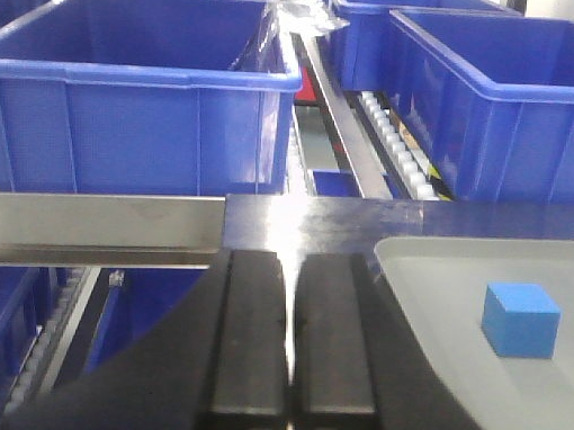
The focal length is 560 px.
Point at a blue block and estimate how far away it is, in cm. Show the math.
Pixel: (520, 319)
Edges: (519, 356), (523, 284)
Apparent span = √((523 - 519)² + (356 - 284)²) = 72 px
Actual span ≈ 4.5 cm
Distance from the camera = focal length · actual span / apparent span = 560 · 4.5 / 72 = 35.0 cm
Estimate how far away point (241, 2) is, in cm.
94.9
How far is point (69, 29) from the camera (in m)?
0.856
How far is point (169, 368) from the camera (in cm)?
7.6
